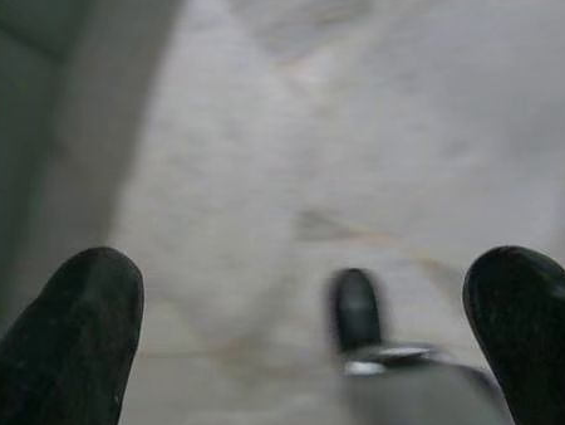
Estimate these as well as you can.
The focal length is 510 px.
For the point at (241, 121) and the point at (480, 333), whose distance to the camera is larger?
My answer is the point at (241, 121).

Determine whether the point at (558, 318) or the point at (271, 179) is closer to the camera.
That would be the point at (558, 318).

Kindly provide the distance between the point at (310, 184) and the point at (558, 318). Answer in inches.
I get 23.3 inches.

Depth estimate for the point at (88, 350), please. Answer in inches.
Depth: 2.8 inches.

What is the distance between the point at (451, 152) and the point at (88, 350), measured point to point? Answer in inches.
Just about 24.9 inches.

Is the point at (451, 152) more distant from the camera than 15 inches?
Yes

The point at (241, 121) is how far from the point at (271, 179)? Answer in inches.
It comes to 3.4 inches.

